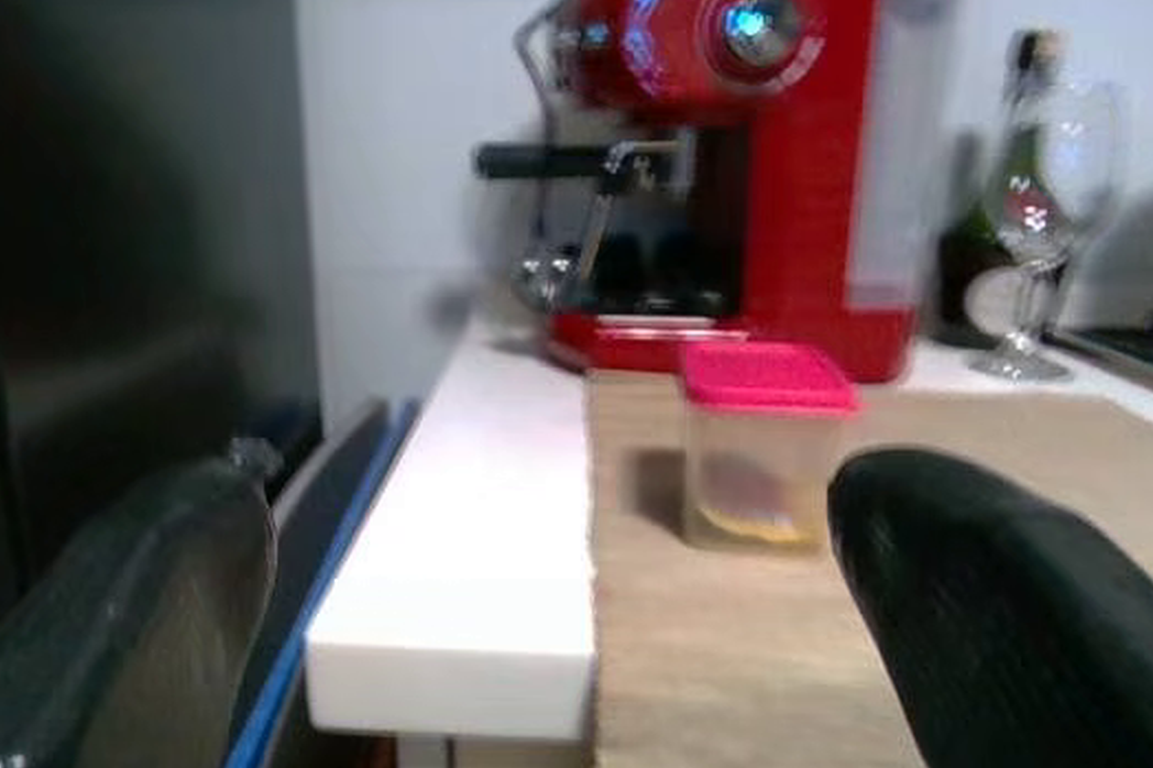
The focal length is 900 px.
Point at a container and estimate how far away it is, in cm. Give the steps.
Location: (762, 456)
Opposite edges: (687, 443), (839, 443)
Apparent size = 839 - 687 = 152 px
True size ~ 5.5 cm
Distance = focal length * true size / apparent size = 900 * 5.5 / 152 = 32.6 cm
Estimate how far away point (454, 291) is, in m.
0.813
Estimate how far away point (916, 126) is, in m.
0.556
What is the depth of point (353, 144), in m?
0.777
